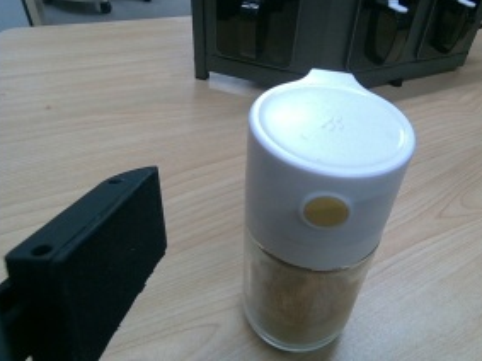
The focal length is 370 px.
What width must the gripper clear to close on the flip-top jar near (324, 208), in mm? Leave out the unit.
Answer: 70
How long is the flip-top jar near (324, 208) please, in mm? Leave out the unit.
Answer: 167
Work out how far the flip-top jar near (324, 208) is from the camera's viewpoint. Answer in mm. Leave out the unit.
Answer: 157
